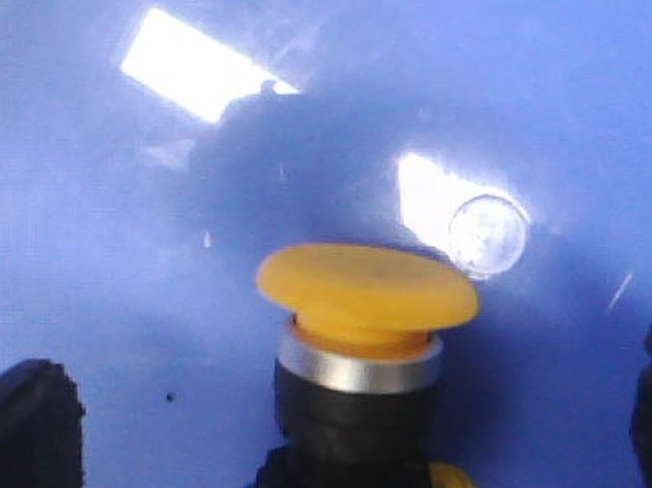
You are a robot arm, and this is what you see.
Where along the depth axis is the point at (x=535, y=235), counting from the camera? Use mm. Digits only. 159
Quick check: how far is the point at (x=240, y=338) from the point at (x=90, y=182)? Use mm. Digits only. 42
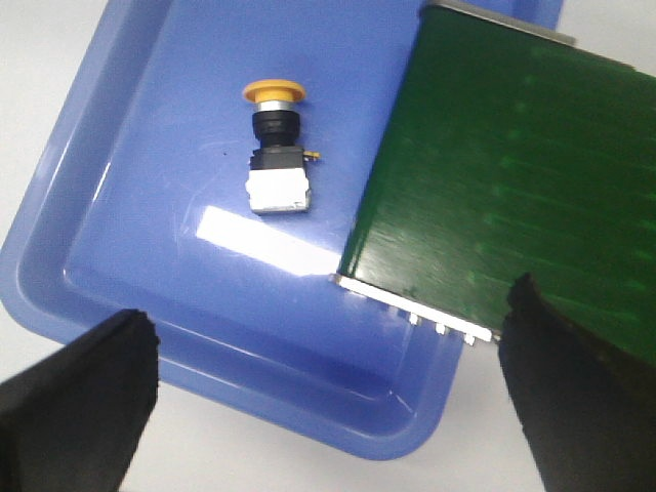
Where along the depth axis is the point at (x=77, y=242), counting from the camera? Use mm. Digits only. 312
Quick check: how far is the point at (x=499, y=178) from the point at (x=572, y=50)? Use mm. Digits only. 78
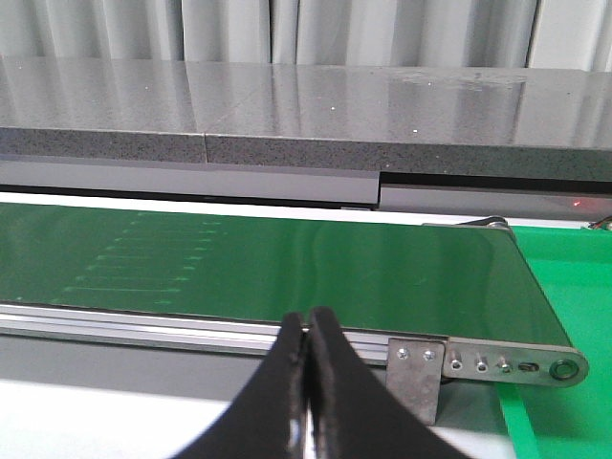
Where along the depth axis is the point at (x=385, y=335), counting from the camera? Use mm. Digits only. 297
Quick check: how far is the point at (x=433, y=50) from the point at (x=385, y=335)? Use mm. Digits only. 931
